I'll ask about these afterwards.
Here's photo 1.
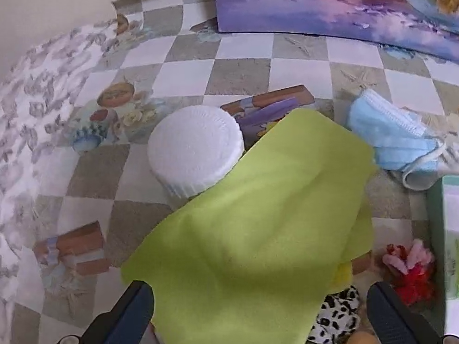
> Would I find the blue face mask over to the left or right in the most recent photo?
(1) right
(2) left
1
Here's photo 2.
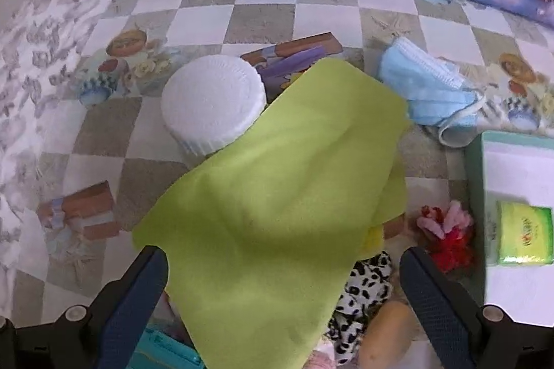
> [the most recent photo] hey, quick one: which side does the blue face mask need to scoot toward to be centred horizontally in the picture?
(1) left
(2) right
1
